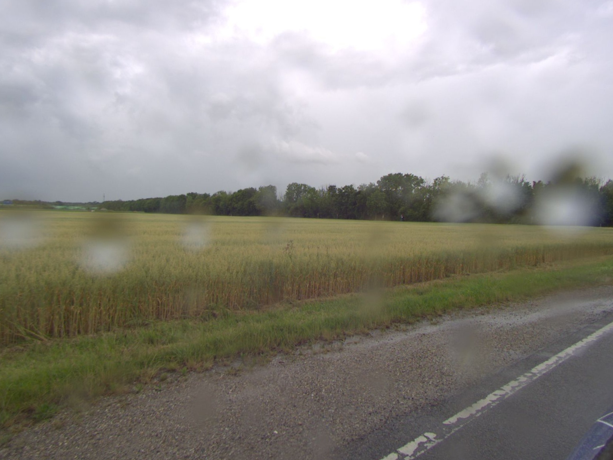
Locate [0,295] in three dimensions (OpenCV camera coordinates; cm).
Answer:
(-420, 86, 529)

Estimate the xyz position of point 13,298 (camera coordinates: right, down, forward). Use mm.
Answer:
(-4172, 943, 5492)

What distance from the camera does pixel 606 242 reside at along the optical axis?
81.3 ft

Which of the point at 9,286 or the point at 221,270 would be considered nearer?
the point at 9,286

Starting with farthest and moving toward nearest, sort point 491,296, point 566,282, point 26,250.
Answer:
point 566,282 → point 26,250 → point 491,296

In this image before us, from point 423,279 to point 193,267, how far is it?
7.26 m

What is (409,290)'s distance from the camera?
31.1 feet

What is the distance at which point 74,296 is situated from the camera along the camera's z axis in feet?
19.8

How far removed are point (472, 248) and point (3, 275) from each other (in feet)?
44.9

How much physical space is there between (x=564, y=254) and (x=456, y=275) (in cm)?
1196

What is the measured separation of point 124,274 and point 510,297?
7484 millimetres

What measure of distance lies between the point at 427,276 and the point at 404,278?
48.2 inches

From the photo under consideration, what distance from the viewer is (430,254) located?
12546mm

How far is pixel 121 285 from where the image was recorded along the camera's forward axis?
621 cm

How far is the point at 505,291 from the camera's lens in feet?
27.7

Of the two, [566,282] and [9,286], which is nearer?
[9,286]

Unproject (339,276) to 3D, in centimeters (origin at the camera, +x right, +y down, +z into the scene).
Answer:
(82, 112, 989)

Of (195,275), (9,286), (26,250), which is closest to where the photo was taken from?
(9,286)

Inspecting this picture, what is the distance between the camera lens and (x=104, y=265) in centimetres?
698

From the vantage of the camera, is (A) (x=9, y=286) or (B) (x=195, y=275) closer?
(A) (x=9, y=286)

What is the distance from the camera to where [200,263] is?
7.87m

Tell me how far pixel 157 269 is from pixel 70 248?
306 cm

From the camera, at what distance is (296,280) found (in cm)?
881
